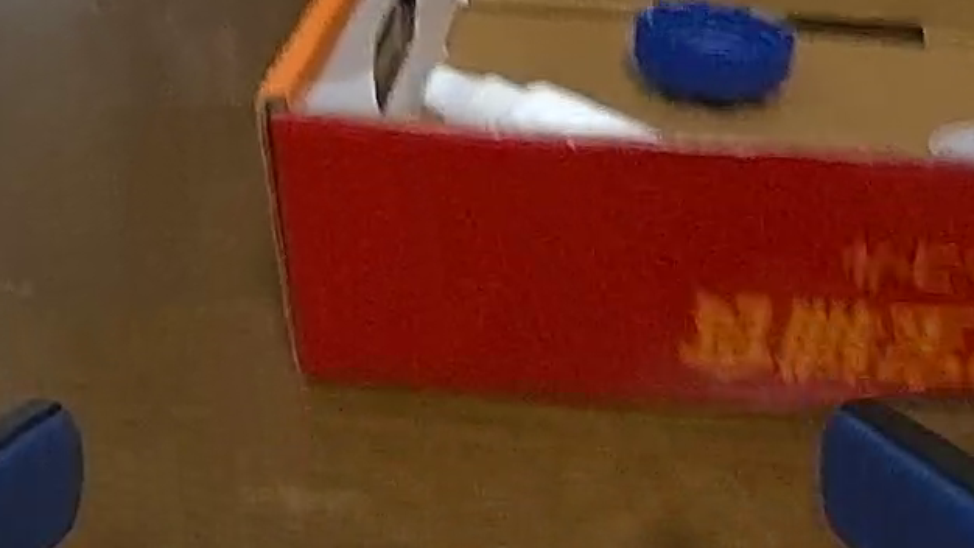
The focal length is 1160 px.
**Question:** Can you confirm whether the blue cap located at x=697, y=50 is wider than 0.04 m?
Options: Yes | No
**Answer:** Yes

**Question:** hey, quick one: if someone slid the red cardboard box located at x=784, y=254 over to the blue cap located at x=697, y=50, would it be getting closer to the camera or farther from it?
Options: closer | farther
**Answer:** farther

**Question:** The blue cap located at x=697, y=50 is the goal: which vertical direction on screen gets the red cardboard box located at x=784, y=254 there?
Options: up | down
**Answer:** up

